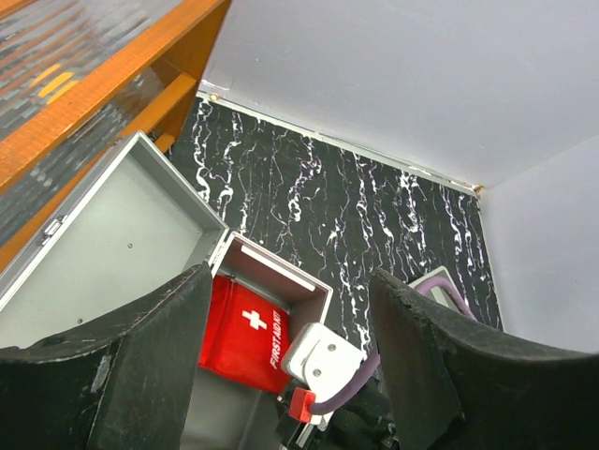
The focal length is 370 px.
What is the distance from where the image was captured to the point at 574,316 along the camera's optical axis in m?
0.743

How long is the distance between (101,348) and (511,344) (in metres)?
0.080

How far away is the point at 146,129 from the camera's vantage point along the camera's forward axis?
0.411 meters

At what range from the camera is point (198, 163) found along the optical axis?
61.1cm

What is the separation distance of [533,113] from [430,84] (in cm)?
24.7

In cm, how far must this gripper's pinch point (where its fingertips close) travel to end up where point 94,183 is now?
25.1

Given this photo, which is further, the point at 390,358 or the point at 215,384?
the point at 215,384

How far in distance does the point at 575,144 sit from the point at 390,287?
3.134ft

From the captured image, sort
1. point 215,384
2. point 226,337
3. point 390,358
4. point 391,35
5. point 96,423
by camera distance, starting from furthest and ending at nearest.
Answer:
point 391,35 → point 215,384 → point 226,337 → point 390,358 → point 96,423

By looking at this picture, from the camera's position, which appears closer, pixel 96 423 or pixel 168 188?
pixel 96 423

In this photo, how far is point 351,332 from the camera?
2.058 ft

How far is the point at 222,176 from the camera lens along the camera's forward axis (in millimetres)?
623

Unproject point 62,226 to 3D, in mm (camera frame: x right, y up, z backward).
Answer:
(-185, 1, -291)

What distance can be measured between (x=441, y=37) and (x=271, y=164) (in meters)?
0.354

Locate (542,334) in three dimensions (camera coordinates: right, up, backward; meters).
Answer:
(0.543, -0.232, -0.788)

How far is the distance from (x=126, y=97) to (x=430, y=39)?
0.485 m

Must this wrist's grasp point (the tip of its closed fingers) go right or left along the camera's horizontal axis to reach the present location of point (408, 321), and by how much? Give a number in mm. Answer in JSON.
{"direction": "right", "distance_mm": 33}

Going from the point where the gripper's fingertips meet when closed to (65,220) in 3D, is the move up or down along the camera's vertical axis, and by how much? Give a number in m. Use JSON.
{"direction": "up", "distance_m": 0.024}

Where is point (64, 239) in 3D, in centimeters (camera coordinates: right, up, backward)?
(-20.5, -1.1, -32.6)

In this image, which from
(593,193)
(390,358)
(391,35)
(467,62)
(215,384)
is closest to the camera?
(390,358)

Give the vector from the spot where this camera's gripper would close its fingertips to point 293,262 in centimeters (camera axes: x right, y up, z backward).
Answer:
(0.3, -4.0, -47.7)

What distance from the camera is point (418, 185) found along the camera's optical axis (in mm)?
869

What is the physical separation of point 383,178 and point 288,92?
11.11 inches

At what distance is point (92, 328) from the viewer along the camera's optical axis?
8.3 cm

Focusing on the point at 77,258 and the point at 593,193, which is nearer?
the point at 77,258

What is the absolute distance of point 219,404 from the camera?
1.586 ft

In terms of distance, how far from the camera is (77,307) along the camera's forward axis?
0.331m
